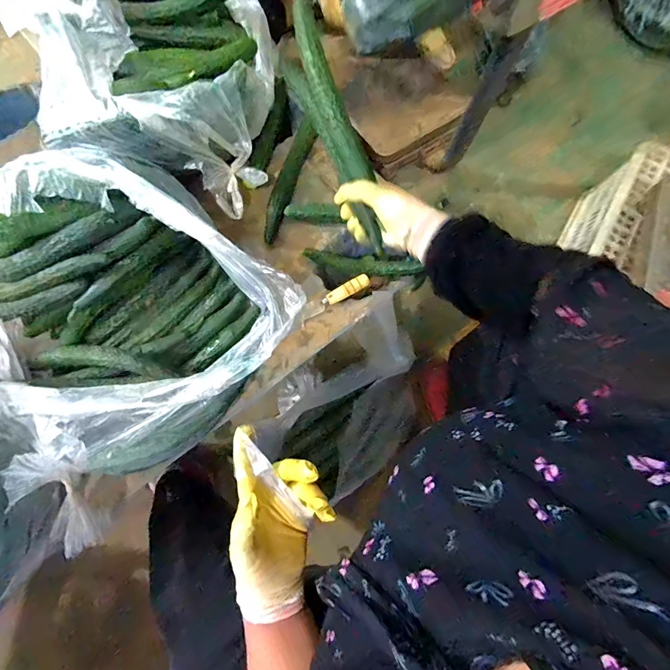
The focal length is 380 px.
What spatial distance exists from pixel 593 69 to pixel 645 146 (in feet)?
1.678

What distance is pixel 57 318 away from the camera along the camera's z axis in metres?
0.576

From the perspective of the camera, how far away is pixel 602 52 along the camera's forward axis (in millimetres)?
1170

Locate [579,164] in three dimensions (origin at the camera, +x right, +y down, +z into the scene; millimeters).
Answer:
(696, -498, 1129)

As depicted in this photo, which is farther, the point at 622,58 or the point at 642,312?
the point at 622,58

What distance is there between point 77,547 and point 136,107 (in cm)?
66.8

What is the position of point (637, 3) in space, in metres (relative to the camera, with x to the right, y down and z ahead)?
(0.886, -0.987, 1.153)

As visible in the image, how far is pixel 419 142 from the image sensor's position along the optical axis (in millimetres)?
920

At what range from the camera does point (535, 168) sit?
1.131 metres

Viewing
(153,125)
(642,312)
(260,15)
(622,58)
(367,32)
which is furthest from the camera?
(622,58)

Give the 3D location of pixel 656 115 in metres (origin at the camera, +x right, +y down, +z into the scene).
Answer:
(0.954, -0.665, 1.188)

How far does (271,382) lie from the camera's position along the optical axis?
64.7 cm

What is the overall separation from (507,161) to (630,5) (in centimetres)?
63.2

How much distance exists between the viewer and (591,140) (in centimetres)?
111.0

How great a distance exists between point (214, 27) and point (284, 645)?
1028 mm

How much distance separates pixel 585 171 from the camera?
1128 millimetres

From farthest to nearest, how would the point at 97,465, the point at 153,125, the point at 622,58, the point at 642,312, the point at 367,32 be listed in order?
the point at 622,58 → the point at 367,32 → the point at 153,125 → the point at 97,465 → the point at 642,312

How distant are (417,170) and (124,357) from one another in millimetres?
855

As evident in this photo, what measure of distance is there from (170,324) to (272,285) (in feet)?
0.746

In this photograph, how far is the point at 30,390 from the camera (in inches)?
18.25

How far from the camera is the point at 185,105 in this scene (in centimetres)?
57.6

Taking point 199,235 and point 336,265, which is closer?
point 199,235

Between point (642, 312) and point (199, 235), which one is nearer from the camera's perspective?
point (642, 312)
